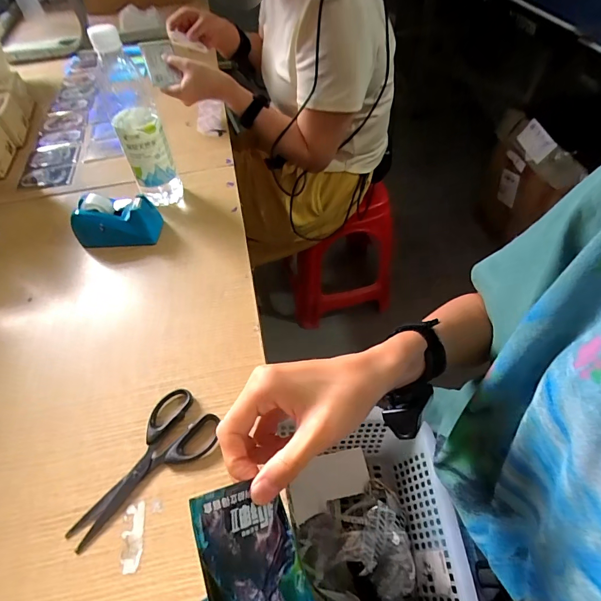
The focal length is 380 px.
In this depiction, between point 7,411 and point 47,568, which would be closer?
point 47,568

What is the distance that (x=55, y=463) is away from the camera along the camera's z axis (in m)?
0.366

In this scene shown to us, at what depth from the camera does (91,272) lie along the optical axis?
0.529 meters

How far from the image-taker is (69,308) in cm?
49.2

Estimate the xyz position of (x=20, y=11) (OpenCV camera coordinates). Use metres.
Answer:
(-0.992, -1.023, 1.330)

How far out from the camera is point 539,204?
3.833 ft

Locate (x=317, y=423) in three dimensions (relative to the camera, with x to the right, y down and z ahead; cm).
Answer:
(1.1, 8.2, 24.9)

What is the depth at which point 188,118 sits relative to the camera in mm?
761

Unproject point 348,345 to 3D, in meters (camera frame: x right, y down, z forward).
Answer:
(0.184, 0.171, 1.429)

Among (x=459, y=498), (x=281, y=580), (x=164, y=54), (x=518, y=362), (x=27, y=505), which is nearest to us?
(x=281, y=580)

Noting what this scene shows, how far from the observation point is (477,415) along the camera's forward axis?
0.364 meters

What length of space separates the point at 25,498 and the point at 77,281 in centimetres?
27.8

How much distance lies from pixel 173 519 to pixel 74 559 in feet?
0.274

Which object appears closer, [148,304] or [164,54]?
[148,304]

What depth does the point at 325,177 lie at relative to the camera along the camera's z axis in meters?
0.866

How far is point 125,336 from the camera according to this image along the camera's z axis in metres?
0.454

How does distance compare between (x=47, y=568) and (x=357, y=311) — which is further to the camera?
(x=357, y=311)

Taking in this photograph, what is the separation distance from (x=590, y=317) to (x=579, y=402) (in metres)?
0.065

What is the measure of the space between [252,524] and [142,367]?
0.247m

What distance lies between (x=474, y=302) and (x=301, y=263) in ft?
3.041

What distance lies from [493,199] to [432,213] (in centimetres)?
23.6

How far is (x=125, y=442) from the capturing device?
1.228ft

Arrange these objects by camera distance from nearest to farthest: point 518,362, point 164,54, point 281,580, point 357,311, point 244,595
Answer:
point 244,595 → point 281,580 → point 518,362 → point 164,54 → point 357,311
